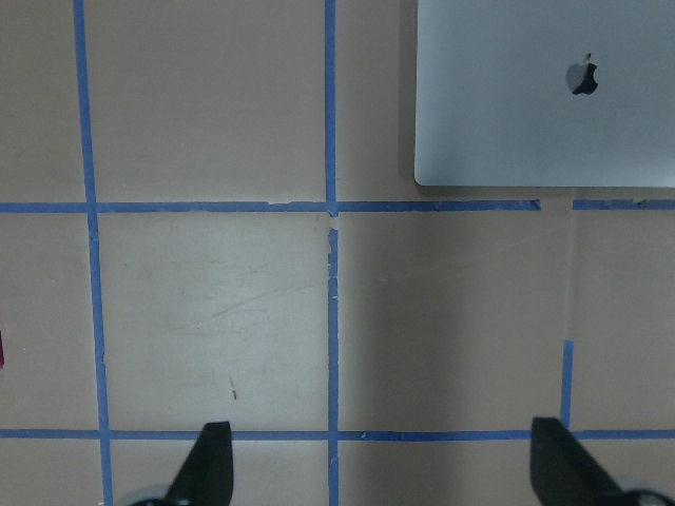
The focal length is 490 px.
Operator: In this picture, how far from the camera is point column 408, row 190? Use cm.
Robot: 47.6 cm or so.
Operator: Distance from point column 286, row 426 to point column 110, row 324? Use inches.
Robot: ~8.2 in
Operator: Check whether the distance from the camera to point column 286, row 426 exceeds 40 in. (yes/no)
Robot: No.
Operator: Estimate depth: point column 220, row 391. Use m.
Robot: It's about 0.504 m away.
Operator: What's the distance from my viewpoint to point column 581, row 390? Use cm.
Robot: I'd say 50.1 cm.
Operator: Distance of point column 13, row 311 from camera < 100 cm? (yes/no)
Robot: Yes.
